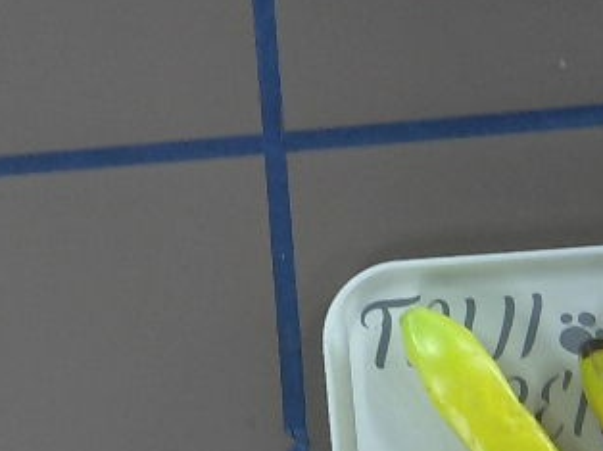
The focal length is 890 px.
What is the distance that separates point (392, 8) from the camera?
0.38 m

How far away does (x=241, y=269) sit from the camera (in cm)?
38.1

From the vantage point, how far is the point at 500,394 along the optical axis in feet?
1.16

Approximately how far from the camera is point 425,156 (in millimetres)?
385

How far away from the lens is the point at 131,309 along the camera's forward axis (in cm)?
37.8

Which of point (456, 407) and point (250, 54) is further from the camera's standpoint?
point (250, 54)

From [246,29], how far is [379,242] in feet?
0.35

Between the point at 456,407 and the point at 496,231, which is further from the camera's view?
the point at 496,231

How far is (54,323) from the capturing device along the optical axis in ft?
1.23

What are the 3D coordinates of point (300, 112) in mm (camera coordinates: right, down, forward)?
(-1, -48, 381)

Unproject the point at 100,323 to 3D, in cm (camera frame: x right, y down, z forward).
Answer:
(-8.6, 4.2, 37.7)

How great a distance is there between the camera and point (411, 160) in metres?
0.39

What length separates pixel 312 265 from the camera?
383 mm

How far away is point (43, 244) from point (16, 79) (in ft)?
0.23

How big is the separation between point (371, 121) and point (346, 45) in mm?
34

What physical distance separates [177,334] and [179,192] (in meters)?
0.06

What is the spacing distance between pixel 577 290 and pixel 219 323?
0.15m

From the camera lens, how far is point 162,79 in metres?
0.38

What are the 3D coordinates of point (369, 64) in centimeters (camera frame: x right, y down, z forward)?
(2.9, -6.9, 38.2)

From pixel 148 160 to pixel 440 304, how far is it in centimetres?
13.7

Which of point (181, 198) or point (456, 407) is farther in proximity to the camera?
point (181, 198)
